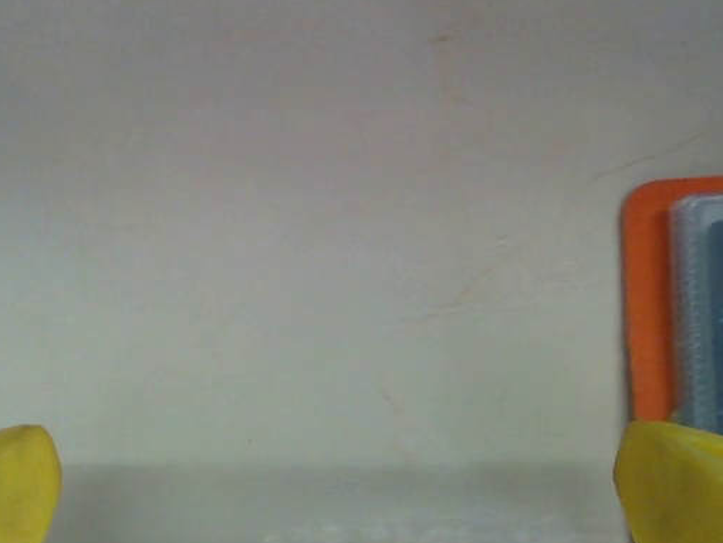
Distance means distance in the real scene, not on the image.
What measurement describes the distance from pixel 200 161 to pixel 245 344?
0.04 m

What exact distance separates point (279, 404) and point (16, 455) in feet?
0.17

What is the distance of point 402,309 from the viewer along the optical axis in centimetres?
12.2

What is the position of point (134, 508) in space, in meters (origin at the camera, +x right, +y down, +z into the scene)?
(-0.050, 0.052, 0.122)

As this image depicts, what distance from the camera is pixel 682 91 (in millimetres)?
123

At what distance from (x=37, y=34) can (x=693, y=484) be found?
14.7 cm

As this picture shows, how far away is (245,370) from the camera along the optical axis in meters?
0.12

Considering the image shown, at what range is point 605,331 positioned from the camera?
4.88 inches

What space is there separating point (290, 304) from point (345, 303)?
1.2 centimetres

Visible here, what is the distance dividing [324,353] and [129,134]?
6.4cm

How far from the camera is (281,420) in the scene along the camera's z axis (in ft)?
0.40

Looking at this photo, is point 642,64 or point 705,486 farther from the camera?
point 642,64

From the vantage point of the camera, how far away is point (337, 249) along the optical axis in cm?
12.1

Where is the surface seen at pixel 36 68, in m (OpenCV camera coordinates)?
(-0.072, -0.045, 0.117)

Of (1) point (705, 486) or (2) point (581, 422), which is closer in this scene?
(1) point (705, 486)

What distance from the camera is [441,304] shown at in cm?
12.2

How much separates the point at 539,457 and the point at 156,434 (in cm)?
8.3

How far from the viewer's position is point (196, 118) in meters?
0.12

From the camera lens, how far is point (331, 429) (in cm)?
12.3

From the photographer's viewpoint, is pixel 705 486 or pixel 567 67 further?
pixel 567 67

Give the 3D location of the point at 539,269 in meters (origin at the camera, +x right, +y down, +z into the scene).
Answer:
(0.038, -0.001, 0.123)
